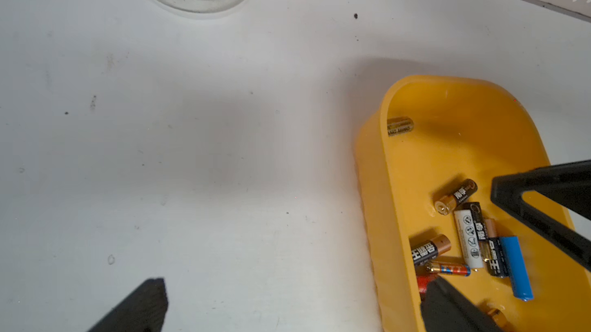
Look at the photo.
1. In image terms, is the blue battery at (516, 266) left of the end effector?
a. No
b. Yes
a.
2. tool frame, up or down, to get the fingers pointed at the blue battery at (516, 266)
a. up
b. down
b.
